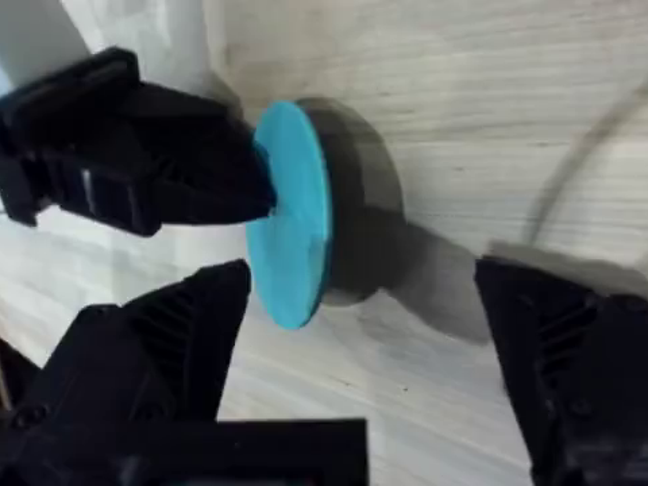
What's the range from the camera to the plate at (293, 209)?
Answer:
24.3 cm from the camera.
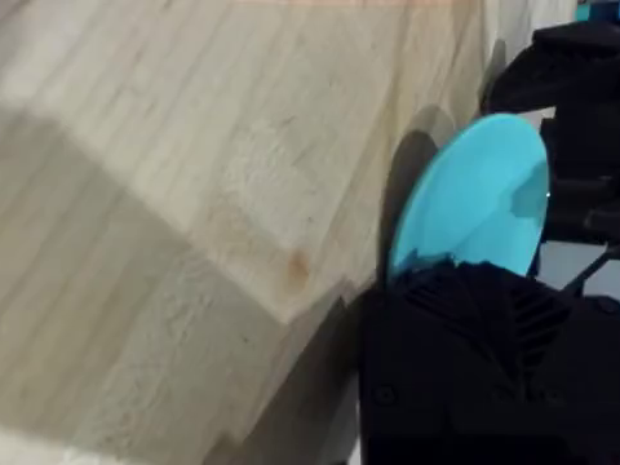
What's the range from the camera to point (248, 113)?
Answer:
10.9 cm from the camera.
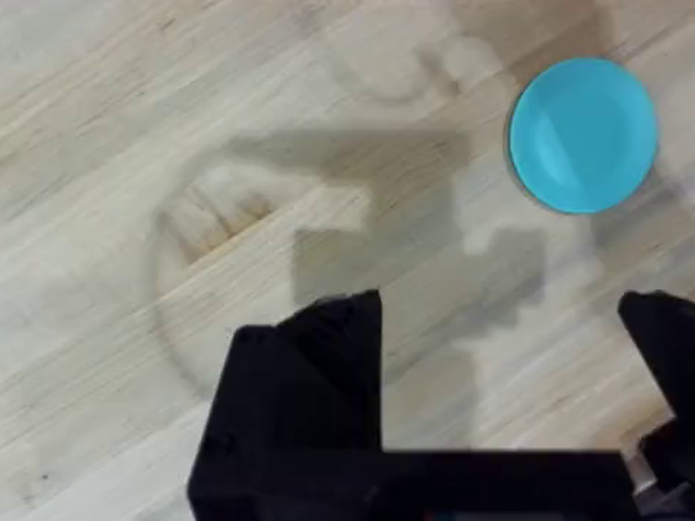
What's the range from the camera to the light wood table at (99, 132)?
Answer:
38.1 cm from the camera.
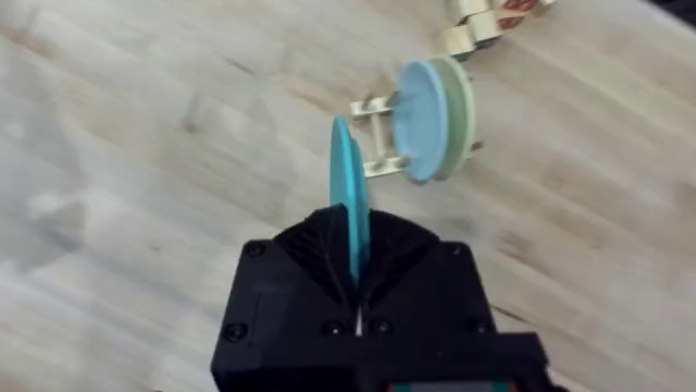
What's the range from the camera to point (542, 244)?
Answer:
45.9 cm from the camera.
